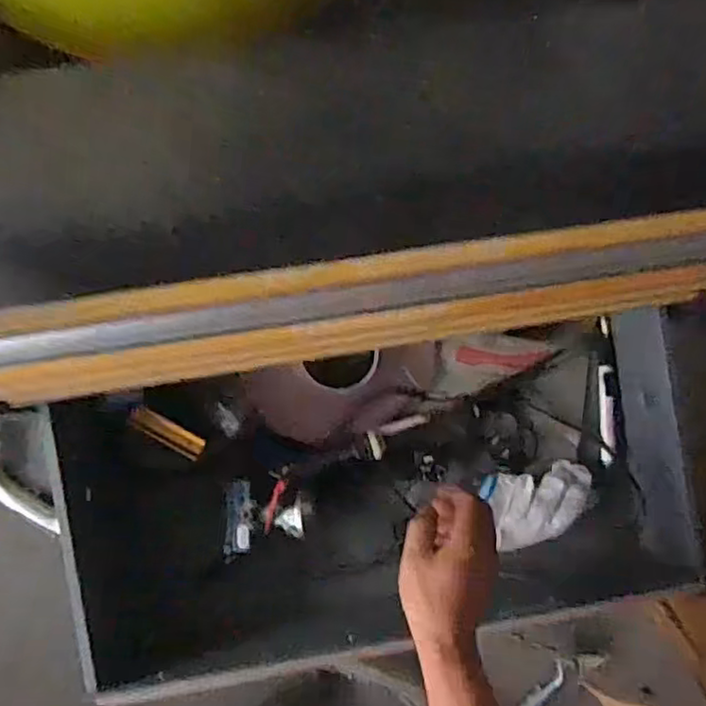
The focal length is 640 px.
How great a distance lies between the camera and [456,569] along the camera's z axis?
1.593ft

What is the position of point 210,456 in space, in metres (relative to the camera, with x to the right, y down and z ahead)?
(-0.140, 0.107, 0.653)

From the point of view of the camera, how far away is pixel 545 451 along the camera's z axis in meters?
0.681

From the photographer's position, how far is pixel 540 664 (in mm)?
1047

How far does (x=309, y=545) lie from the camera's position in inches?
25.71

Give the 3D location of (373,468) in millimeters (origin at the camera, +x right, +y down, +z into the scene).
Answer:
(24, 123, 661)

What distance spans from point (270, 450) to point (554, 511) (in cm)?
30.2

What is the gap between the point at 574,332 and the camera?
0.687m

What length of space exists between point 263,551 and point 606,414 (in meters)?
0.391

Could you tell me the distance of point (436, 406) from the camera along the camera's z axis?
65.9 cm

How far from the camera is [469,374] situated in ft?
2.158

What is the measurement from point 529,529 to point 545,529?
0.017 m

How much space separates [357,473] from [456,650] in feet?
0.769

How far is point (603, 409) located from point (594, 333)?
0.276 ft

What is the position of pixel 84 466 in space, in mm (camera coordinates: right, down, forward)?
(-239, 106, 598)

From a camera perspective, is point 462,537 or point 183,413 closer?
point 462,537

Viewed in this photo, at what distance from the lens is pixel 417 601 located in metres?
0.477

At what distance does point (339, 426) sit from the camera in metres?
0.664

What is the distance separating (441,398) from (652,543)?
0.271 m

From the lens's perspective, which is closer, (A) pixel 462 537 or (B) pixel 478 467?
(A) pixel 462 537
